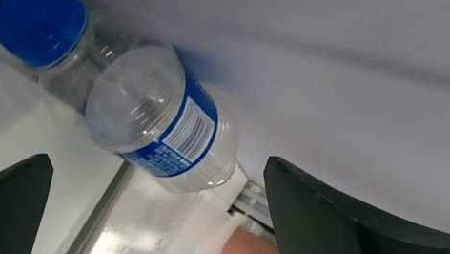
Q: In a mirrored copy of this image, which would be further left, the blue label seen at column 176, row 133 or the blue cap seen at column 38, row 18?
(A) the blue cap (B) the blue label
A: B
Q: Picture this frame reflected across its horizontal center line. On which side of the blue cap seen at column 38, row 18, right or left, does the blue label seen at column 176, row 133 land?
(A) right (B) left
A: A
